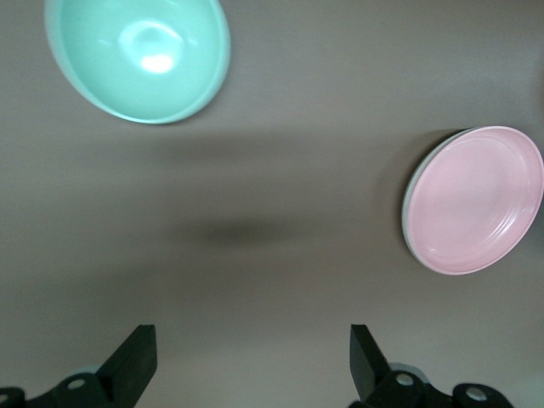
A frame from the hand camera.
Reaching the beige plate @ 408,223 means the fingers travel 18 cm right, 2 cm up and 25 cm forward.
